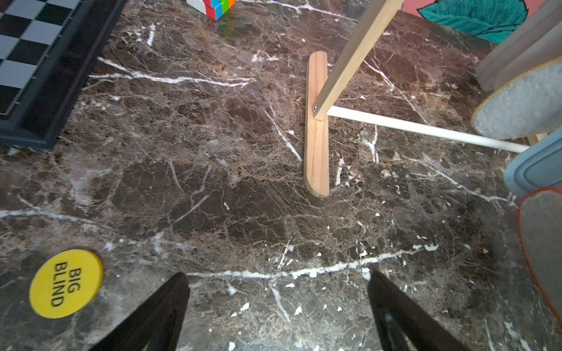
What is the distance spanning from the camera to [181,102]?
25.4 centimetres

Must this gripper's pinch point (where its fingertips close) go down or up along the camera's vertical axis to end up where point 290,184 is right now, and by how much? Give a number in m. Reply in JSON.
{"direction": "up", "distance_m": 0.034}

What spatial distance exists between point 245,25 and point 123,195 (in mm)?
294

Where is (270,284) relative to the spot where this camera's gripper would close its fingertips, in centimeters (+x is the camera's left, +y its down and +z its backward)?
(0.6, 6.0, -10.9)

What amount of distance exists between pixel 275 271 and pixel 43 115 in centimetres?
27.8

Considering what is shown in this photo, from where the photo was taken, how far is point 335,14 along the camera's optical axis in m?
0.378

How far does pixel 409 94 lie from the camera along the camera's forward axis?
1.125 ft

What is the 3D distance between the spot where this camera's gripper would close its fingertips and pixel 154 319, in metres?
0.050

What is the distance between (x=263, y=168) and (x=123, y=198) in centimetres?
15.1

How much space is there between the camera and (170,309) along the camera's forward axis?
81mm

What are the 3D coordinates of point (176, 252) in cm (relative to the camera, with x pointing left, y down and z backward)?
(9.9, 7.8, -19.7)

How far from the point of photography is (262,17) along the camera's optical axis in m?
0.335

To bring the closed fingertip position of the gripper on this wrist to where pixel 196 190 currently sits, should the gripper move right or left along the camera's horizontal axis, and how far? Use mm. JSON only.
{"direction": "left", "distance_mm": 89}

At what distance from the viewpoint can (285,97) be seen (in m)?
0.289

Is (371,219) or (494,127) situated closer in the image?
(371,219)

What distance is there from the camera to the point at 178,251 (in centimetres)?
19.8

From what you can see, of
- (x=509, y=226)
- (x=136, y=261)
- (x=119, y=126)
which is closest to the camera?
(x=136, y=261)

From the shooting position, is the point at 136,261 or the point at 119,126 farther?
the point at 119,126

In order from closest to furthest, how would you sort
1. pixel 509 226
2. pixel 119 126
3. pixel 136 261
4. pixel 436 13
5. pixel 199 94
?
1. pixel 136 261
2. pixel 119 126
3. pixel 199 94
4. pixel 509 226
5. pixel 436 13

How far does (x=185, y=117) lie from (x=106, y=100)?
0.092 metres

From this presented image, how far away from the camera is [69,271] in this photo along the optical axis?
0.570 ft

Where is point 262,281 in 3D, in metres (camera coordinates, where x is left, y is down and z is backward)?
(0.014, 0.108, -0.203)

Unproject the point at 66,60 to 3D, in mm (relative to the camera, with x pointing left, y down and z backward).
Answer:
(228, -111, -213)

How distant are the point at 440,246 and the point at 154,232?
1.123 feet

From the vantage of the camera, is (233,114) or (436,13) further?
(436,13)

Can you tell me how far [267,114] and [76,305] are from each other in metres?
0.261

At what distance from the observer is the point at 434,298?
231 mm
